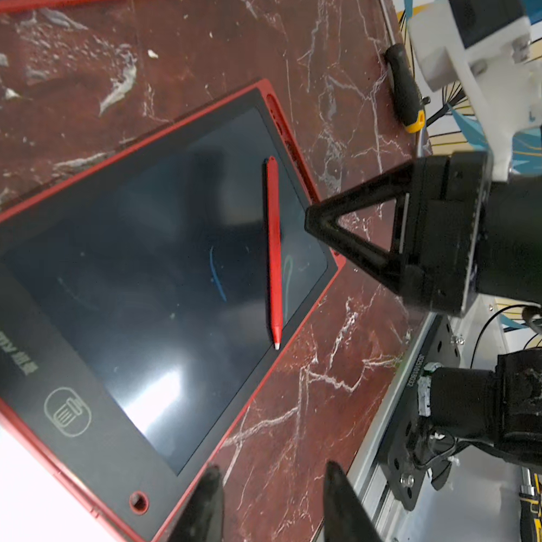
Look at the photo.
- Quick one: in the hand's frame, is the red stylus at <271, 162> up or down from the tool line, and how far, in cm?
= 3.8 up
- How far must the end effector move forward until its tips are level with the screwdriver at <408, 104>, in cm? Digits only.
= 36.6
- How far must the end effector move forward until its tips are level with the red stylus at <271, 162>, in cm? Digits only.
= 18.9
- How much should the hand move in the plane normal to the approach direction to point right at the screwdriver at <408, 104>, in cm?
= 14.9 to the right, 6.2 up
